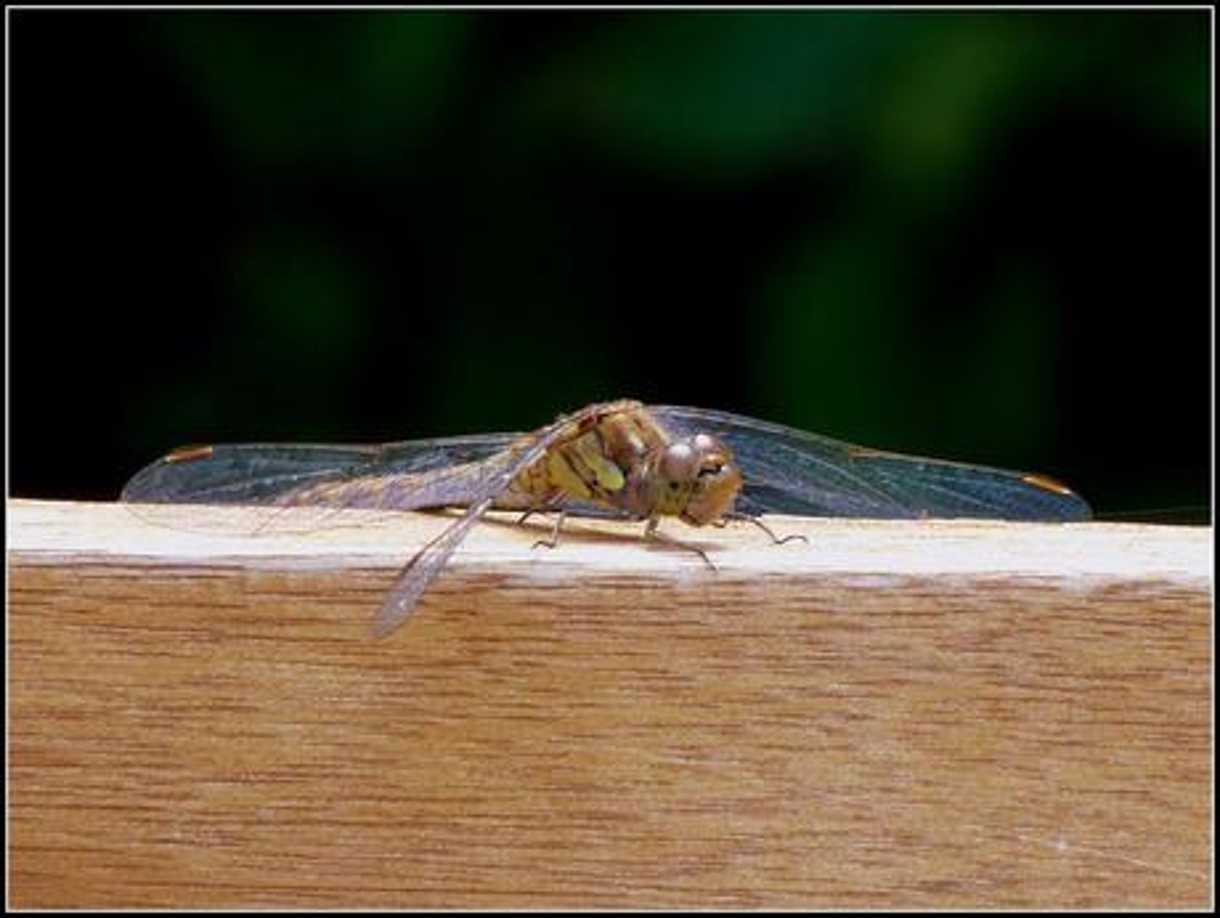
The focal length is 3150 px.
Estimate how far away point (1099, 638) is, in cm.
14.9
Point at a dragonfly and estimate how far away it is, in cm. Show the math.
Location: (600, 478)
Opposite edges: (123, 494), (1054, 478)
Size in pixels = √((1054 − 123)² + (494 − 478)²) = 931 px
Actual size ≈ 5.3 cm
Depth = focal length × actual size ÷ size in pixels = 3150 × 5.3 ÷ 931 = 17.9 cm
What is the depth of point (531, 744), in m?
0.148
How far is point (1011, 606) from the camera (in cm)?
14.9
